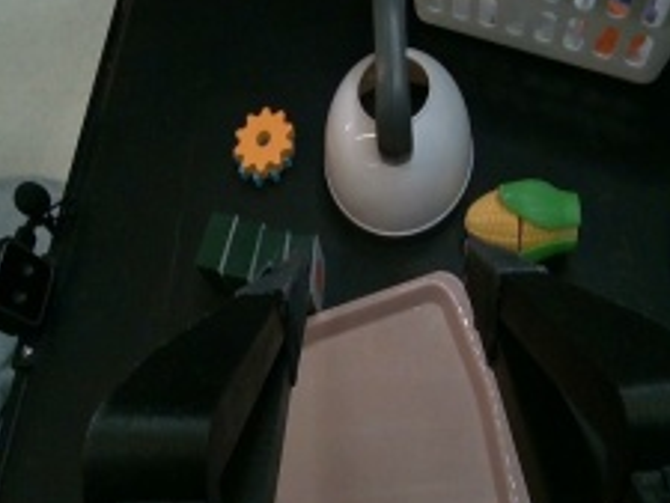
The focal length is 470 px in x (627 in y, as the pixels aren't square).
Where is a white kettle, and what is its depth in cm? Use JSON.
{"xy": [397, 138], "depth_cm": 31.7}
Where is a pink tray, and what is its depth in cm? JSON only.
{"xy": [415, 441], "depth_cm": 31.2}
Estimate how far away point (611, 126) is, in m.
0.400
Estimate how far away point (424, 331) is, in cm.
34.3
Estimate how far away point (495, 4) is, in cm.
42.1
